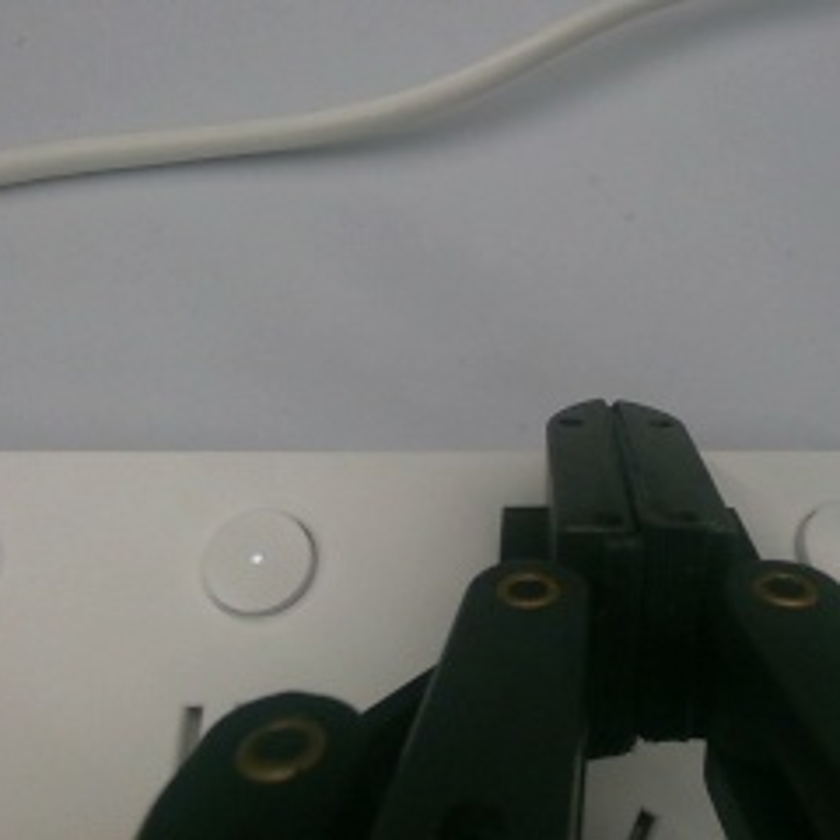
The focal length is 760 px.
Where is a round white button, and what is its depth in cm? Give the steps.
Position in the image: (260, 565)
Edge pixels: (204, 563), (313, 563)
Apparent size = 313 - 204 = 109 px
Actual size ~ 1.4 cm
Distance = focal length * actual size / apparent size = 760 * 1.4 / 109 = 9.8 cm
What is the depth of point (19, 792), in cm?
9.0
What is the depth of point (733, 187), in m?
0.187
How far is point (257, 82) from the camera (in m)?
0.185
